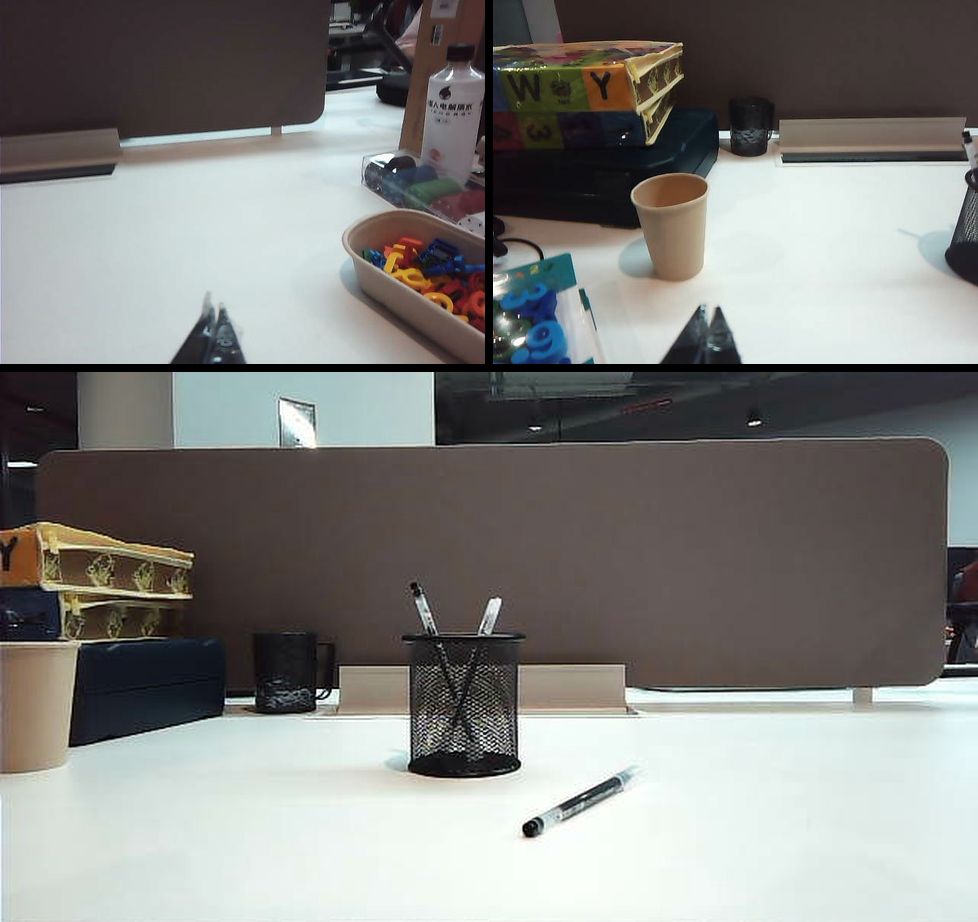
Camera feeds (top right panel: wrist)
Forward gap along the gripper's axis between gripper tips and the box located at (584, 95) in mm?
337 mm
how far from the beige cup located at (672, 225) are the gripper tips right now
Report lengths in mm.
231 mm
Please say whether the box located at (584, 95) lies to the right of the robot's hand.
No
